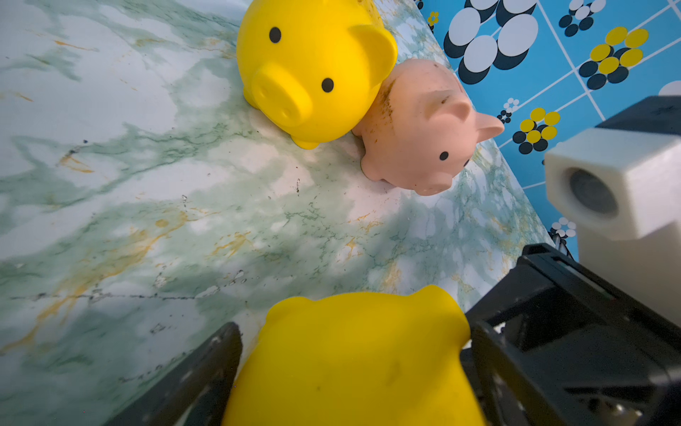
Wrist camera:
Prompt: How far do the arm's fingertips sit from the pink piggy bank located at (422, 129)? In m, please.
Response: 0.146 m.

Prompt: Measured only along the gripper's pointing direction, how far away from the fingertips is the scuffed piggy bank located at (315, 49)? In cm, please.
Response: I'd say 9.2 cm.

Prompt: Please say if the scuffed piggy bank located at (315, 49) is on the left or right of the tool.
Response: That's left.

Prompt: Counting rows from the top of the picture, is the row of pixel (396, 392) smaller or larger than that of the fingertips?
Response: The row number is larger for pixel (396, 392).

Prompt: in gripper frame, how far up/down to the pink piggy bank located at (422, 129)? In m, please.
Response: The up/down offset of the pink piggy bank located at (422, 129) from the tool axis, in the gripper frame, is 0.051 m up.

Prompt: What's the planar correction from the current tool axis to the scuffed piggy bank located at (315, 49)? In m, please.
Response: The gripper should go 0.020 m left and 0.098 m up.

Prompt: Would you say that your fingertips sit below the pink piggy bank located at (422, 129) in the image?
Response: Yes.

